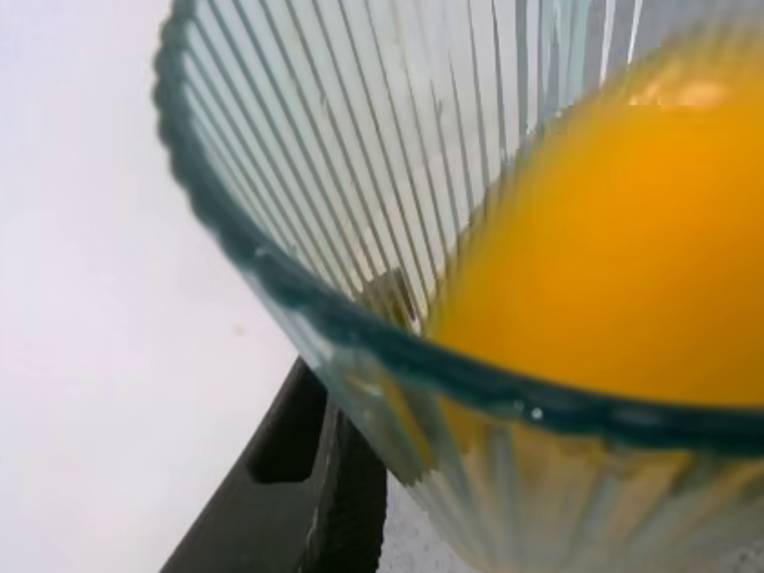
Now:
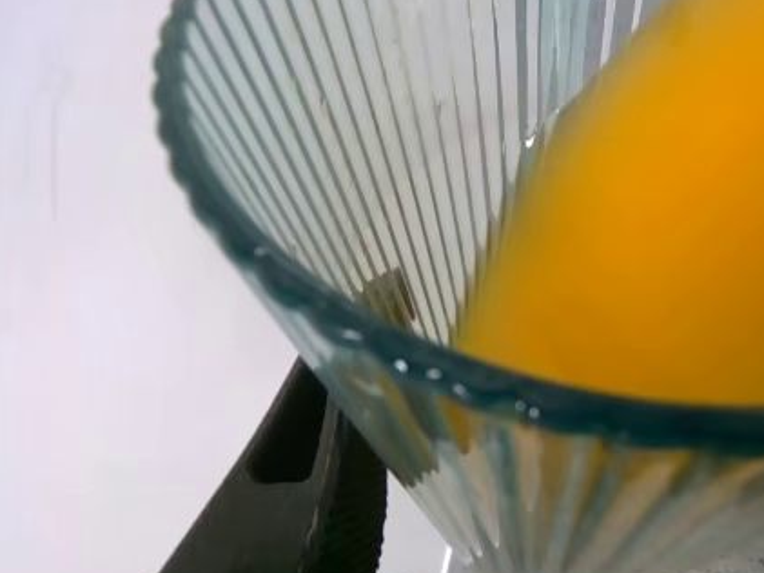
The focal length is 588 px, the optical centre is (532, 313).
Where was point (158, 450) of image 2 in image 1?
[42, 400]
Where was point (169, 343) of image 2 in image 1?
[77, 281]
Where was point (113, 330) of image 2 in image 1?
[10, 256]
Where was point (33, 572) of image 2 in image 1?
out of view
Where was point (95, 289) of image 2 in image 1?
out of view
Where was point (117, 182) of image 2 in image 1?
[46, 89]
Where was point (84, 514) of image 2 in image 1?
out of view
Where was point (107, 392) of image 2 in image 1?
out of view
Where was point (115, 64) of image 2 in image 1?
out of view
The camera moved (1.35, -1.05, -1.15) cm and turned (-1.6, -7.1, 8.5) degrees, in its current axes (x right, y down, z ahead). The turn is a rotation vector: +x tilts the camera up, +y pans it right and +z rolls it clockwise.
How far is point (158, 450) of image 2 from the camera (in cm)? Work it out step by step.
Match in image 1: (42, 400)
Lens distortion: too large to triangulate
Depth by eye ≈ 33.2 cm
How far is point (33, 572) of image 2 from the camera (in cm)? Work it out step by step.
Match in image 1: out of view, so can't triangulate
Depth by eye ≈ 32.2 cm
